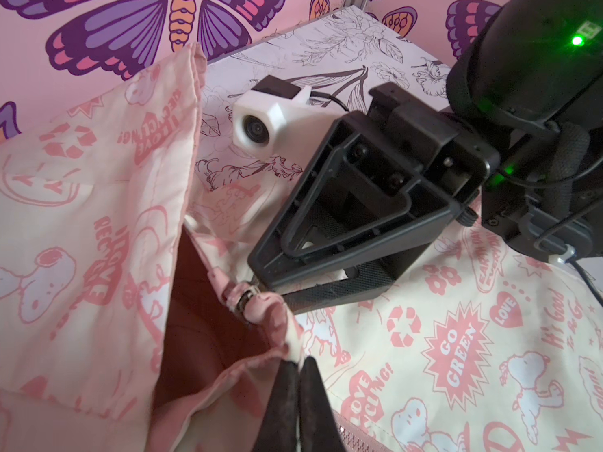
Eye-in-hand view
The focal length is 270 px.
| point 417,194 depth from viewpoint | 11.7 cm |
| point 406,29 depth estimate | 54.1 cm |
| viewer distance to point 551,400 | 21.9 cm |
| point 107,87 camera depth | 27.2 cm |
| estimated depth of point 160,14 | 27.0 cm |
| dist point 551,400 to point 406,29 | 59.8 cm |
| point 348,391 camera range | 18.3 cm |
